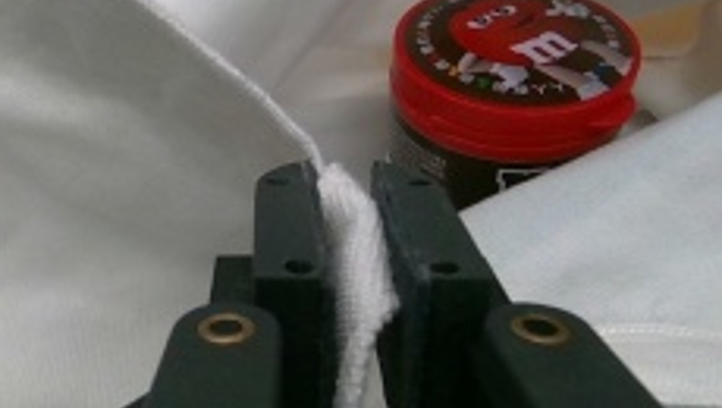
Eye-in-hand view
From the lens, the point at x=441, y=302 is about 0.078 metres away.
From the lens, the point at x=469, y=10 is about 0.195 metres away.
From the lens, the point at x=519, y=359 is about 0.069 metres away.
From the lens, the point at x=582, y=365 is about 0.069 metres away.
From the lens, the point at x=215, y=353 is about 0.067 metres away.
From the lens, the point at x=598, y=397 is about 0.064 metres away.
